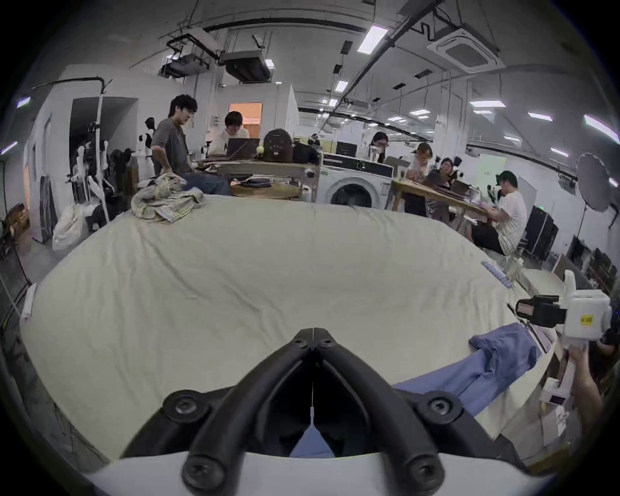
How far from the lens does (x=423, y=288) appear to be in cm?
36.2

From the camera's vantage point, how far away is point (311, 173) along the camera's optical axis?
1.348 meters

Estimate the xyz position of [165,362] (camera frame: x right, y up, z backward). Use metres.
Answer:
(-0.253, -0.199, -0.214)

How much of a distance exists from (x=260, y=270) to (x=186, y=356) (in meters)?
0.265

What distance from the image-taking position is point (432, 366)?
8.22 inches

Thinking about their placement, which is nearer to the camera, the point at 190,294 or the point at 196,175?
the point at 190,294

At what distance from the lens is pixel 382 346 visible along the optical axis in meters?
0.259

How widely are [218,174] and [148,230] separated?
2.783 ft

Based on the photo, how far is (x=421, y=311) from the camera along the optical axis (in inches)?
12.24

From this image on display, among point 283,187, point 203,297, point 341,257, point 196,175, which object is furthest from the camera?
point 283,187

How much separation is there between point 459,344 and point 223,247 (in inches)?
25.86

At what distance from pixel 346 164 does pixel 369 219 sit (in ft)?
2.523

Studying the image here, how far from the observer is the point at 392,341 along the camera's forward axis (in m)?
0.265

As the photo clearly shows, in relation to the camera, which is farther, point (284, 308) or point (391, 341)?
point (284, 308)

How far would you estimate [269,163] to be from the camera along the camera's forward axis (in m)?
1.281

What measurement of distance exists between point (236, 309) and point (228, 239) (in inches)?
12.95

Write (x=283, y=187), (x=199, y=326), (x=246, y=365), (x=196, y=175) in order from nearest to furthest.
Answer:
1. (x=246, y=365)
2. (x=199, y=326)
3. (x=196, y=175)
4. (x=283, y=187)

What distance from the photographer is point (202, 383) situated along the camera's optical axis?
0.199 meters

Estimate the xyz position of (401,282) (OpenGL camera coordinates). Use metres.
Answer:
(0.209, -0.078, -0.387)

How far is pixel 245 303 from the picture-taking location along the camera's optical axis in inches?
13.81

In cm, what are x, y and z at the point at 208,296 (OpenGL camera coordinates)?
(-22.7, -10.8, -36.1)

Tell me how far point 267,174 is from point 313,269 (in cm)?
115.0

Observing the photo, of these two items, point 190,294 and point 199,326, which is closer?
point 199,326
